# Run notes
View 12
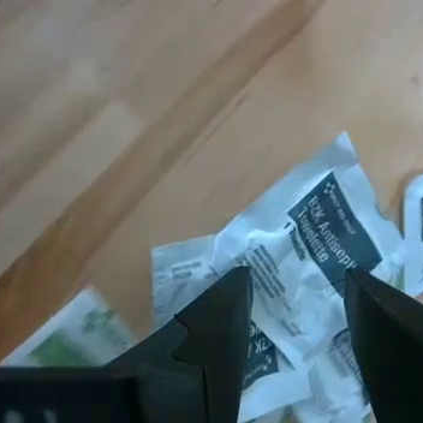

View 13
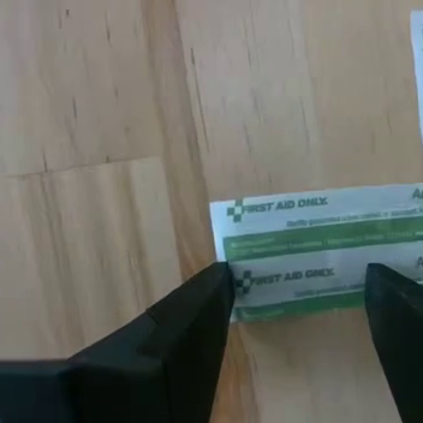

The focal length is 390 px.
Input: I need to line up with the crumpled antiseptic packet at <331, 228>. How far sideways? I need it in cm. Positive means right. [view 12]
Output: +1.1
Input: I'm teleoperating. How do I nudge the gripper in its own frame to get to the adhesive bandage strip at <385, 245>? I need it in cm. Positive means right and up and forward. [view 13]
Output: (+1.9, +1.7, -0.9)
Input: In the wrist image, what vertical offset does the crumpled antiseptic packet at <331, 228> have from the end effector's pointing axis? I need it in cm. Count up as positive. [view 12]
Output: +0.8
